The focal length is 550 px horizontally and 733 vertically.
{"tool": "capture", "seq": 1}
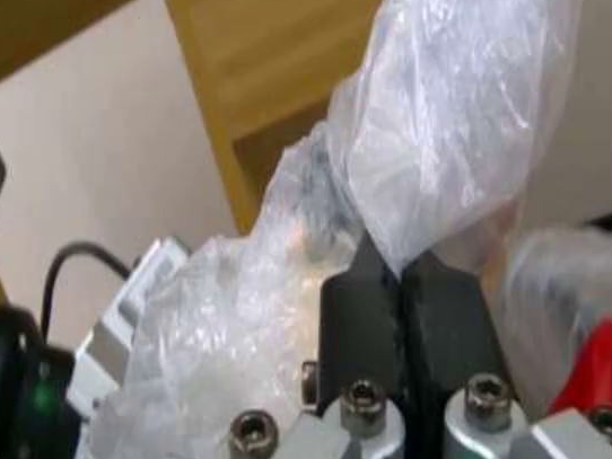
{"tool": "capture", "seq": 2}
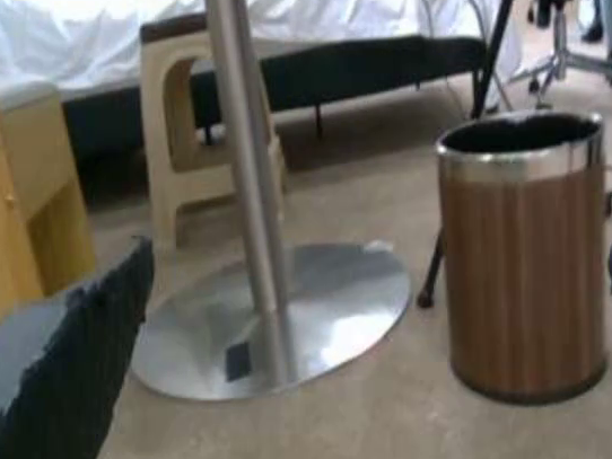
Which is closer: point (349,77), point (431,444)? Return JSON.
{"answer": "point (431,444)"}

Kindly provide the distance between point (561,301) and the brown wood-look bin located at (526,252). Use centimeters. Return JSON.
{"answer_cm": 7.9}

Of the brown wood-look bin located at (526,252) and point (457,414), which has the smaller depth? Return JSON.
{"answer": "brown wood-look bin located at (526,252)"}

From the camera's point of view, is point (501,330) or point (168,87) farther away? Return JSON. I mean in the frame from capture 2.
{"answer": "point (168,87)"}

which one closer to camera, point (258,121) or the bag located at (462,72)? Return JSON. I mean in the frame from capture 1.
{"answer": "bag located at (462,72)"}

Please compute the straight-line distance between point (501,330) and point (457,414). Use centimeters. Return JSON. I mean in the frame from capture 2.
{"answer_cm": 12.8}

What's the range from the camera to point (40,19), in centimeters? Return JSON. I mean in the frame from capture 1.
{"answer_cm": 87.2}

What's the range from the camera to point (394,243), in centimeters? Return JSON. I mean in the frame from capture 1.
{"answer_cm": 13.6}

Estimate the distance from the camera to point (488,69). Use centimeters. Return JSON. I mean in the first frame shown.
{"answer_cm": 13.1}

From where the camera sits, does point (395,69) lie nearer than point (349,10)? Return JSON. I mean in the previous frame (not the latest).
{"answer": true}

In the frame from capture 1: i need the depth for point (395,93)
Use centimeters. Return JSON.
{"answer_cm": 13.5}

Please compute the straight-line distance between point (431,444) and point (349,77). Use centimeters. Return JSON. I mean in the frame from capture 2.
{"answer_cm": 125.4}

